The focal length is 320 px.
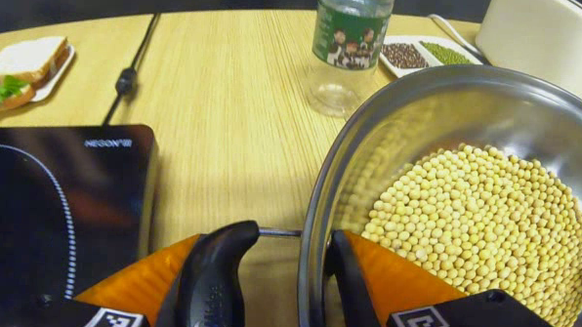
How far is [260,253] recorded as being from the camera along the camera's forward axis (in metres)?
0.212

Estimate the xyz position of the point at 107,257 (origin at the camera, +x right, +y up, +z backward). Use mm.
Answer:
(-95, -63, -139)

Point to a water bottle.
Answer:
[354,7]

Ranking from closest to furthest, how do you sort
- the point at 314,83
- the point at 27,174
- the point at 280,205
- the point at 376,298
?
the point at 376,298 < the point at 27,174 < the point at 280,205 < the point at 314,83

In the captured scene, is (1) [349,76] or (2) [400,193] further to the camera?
(1) [349,76]

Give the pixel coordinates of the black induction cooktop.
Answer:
(10, 206)

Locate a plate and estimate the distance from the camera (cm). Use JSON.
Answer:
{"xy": [52, 82], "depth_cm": 26.7}

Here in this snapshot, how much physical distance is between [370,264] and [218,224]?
0.128m

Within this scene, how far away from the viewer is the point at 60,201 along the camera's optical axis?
0.493 ft

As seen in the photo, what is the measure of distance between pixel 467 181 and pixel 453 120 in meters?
0.055

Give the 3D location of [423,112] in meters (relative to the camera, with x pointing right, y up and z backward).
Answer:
(0.089, 0.034, -0.191)

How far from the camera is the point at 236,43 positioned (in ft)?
1.225

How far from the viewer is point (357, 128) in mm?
156

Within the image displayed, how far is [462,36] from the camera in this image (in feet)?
1.383

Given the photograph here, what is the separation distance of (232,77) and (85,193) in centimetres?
22.5

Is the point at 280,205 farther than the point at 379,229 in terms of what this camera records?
Yes

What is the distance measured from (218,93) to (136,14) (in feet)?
1.030

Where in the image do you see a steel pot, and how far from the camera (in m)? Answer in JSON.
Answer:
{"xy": [469, 85], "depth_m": 0.187}

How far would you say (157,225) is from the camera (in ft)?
0.679

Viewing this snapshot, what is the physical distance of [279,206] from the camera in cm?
23.6

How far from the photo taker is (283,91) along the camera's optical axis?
0.322 metres
